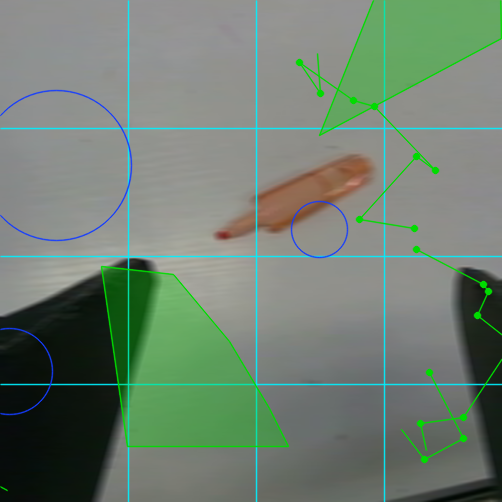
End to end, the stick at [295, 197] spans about 116mm.
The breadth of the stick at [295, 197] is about 27mm.
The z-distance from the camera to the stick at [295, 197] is 377mm.
